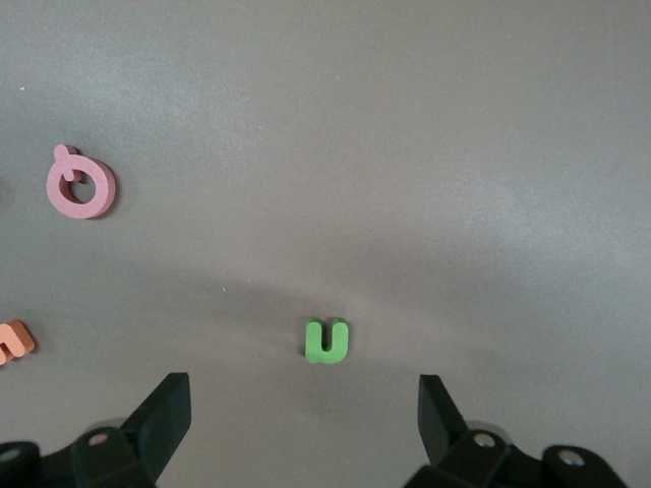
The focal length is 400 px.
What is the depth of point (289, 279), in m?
0.220
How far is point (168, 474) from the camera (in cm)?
23.8
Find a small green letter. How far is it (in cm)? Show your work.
Position in the image: (331, 353)
Endpoints: (306, 341), (347, 341)
Span in pixels = 347 - 306 = 41 px
True span ≈ 2.2 cm
Depth = focal length · true span / span in pixels = 400 · 2.2 / 41 = 21.5 cm
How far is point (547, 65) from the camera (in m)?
0.205
